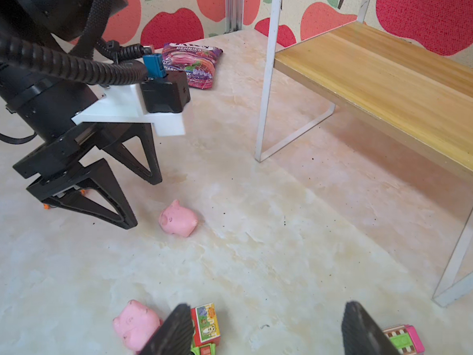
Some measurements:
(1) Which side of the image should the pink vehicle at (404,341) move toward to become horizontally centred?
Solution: Left.
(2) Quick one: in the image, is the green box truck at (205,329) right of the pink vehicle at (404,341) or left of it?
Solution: Left.
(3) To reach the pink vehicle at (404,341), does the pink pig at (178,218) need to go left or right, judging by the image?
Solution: Right.
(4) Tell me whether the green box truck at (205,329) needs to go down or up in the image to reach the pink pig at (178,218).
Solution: Up.
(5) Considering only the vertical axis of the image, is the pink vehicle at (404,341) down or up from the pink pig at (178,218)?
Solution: Down.
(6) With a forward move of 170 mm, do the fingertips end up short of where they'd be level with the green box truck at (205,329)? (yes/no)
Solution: No.
